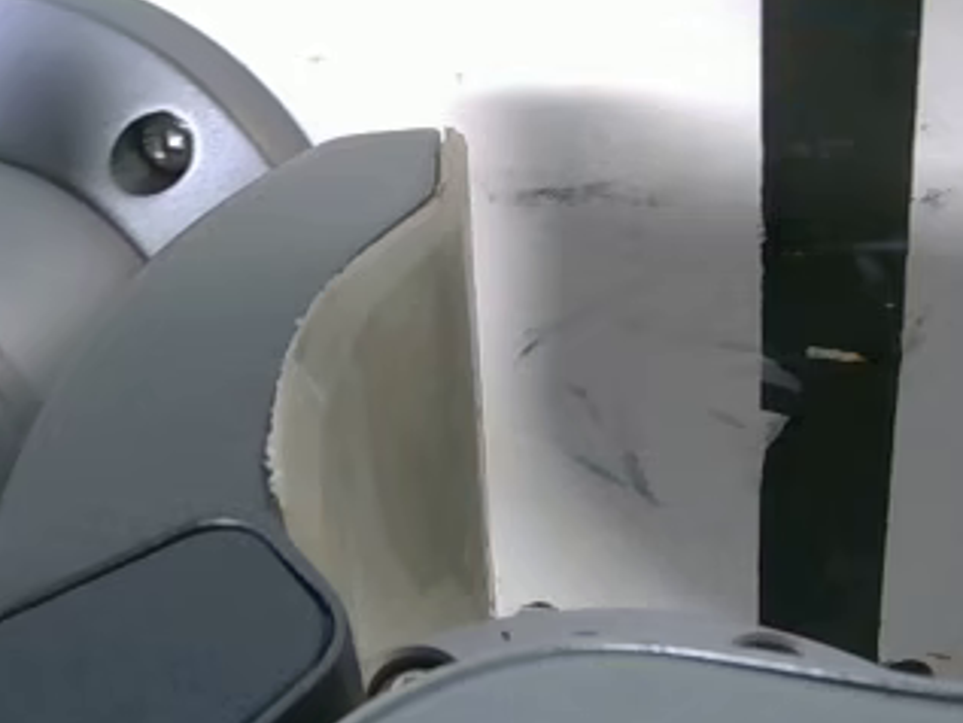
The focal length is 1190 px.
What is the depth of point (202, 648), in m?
0.067
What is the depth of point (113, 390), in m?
0.085
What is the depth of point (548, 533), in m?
0.214
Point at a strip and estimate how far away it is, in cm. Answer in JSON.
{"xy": [836, 192], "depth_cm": 16.6}
